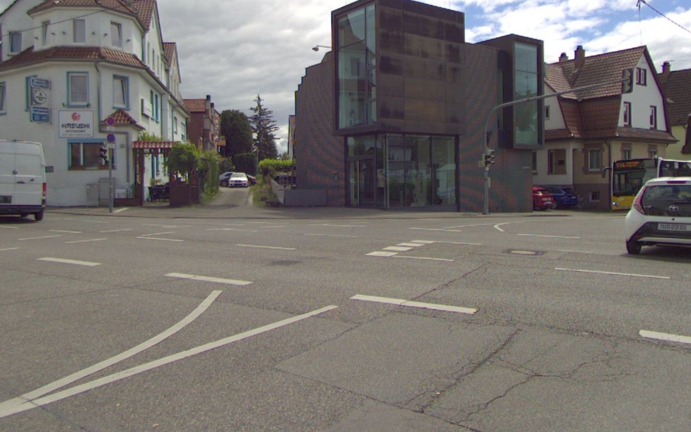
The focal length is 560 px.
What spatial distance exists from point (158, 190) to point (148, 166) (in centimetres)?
159

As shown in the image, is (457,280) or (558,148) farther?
(558,148)

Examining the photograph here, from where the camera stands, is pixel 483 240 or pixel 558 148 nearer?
pixel 483 240

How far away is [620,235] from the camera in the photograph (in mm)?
10838

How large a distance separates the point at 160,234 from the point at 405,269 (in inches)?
252

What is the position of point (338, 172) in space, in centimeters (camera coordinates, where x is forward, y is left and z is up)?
(2934, 39, 220)

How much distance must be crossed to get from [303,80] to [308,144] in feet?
11.6

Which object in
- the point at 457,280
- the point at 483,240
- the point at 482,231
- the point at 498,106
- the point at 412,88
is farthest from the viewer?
the point at 498,106

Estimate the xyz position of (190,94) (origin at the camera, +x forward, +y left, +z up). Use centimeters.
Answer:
(6953, 1987, 1498)

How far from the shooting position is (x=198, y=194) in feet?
96.8

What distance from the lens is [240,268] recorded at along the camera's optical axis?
8.29 metres

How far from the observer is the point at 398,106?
87.7 feet

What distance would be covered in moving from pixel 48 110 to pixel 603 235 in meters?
26.3

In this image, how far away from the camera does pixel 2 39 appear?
29623mm

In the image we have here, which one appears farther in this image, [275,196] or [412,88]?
[275,196]

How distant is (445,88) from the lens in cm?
2888

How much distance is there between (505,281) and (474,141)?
24.6m

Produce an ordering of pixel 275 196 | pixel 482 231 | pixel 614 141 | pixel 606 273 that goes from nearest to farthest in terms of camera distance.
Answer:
pixel 606 273
pixel 482 231
pixel 275 196
pixel 614 141

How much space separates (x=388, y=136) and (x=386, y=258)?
2790 inches

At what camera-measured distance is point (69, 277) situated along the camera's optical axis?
24.1 ft

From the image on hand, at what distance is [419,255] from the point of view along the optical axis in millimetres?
9480

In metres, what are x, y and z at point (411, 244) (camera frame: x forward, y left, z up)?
(10.91, -1.24, -0.52)

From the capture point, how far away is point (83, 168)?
28032 millimetres
